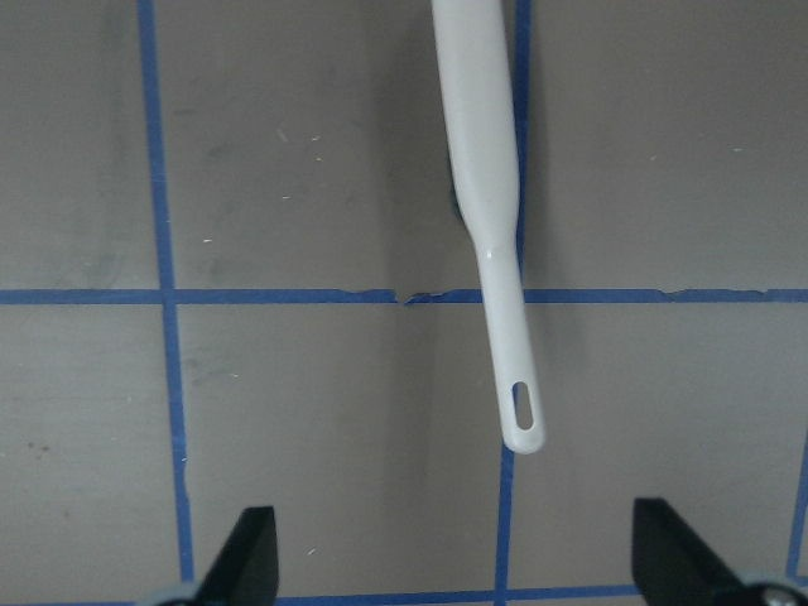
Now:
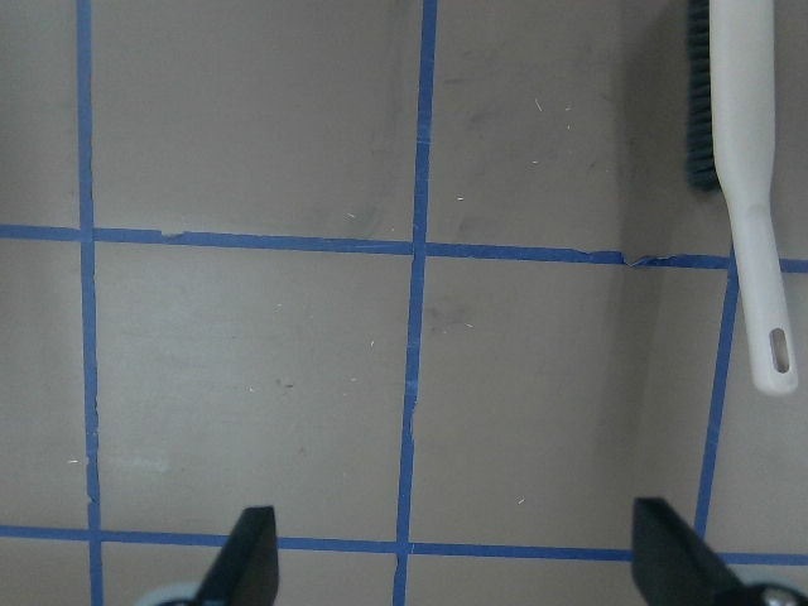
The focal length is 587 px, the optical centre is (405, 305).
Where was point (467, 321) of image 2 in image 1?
[231, 371]
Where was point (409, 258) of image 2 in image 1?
[158, 306]
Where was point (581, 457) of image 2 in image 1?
[369, 503]
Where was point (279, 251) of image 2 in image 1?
[12, 307]
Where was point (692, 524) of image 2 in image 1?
[492, 562]
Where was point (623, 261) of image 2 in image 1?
[394, 300]
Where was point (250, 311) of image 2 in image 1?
out of view
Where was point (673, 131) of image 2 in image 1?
[435, 158]
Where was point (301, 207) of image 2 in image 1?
[29, 258]
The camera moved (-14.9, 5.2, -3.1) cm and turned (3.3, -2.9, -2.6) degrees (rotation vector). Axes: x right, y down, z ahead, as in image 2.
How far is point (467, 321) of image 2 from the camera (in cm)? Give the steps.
Match in image 1: (231, 371)
Lens distortion: small
Corrected for the turn = (231, 371) rotated by (-3.3, 2.9, 2.6) degrees = (258, 397)
Parallax in x = 258 - 467 = -209 px
Pixels from centre = 258 - 405 = -147 px
Depth = (focal length * move right - pixels from centre * move ahead) / parallax = (587 * (-14.9) - (-147) * (-3.1)) / (-209) = (-8746.3 - 455.7) / (-209) = -9202 / (-209) = 44.0 cm
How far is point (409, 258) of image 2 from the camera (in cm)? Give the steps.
Match in image 1: (158, 306)
Lens distortion: small
Corrected for the turn = (158, 306) rotated by (-3.3, 2.9, 2.6) degrees = (191, 329)
Parallax in x = 191 - 409 = -218 px
Pixels from centre = 191 - 405 = -214 px
Depth = (focal length * move right - pixels from centre * move ahead) / parallax = (587 * (-14.9) - (-214) * (-3.1)) / (-218) = (-8746.3 - 663.4) / (-218) = -9409.7 / (-218) = 43.2 cm
